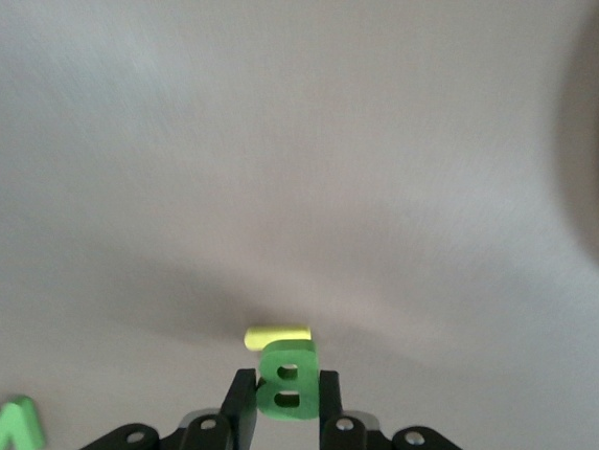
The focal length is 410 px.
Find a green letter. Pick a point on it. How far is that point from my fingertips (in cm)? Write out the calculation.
Where the fingertips would meet: at (286, 409), depth ≈ 16.4 cm
Green letter: at (289, 392), depth ≈ 16.4 cm
Forward = object depth - fingertip depth = 16.4 - 16.4 = 0.0 cm
Right of the fingertips ≈ 0.1 cm
Down from the fingertips ≈ -0.7 cm
Distance = √(forward² + right² + down²) = √(0.0² + 0.1² + (-0.7)²) = 0.7 cm
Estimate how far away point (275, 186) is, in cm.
19.4
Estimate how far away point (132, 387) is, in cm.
21.5
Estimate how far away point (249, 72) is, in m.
0.183
